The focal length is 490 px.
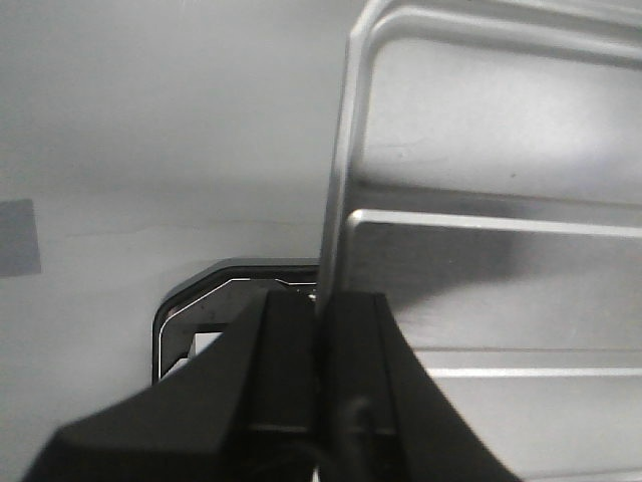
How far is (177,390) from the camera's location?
0.253ft

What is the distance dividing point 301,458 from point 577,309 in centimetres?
12.3

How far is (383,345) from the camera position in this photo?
3.76 inches

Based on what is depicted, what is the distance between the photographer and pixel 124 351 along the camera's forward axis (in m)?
1.020

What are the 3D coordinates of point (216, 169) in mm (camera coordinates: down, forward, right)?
(-94, 935, -176)

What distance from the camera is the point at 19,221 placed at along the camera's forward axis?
38.39 inches

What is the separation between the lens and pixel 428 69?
0.136 meters

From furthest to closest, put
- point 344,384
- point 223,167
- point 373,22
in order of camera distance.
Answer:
point 223,167, point 373,22, point 344,384

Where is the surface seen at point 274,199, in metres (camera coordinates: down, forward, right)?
(-0.039, 0.979, -0.069)

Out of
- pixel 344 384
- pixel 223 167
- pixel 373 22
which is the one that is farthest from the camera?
pixel 223 167

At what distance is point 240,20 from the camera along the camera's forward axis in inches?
37.03

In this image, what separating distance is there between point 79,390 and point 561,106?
3.530 ft

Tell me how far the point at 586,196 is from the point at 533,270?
0.028 m

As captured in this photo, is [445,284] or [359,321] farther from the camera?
[445,284]

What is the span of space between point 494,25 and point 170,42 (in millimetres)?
925

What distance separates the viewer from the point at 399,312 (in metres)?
0.150

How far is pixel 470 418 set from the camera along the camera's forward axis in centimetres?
17.0

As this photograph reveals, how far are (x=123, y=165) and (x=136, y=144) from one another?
0.155 ft

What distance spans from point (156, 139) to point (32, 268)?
14.60 inches

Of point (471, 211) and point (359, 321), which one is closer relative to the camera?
point (359, 321)

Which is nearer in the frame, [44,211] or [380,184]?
[380,184]

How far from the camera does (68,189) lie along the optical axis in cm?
95.4

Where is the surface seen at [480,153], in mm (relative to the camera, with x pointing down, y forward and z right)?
(-19, 141, 48)
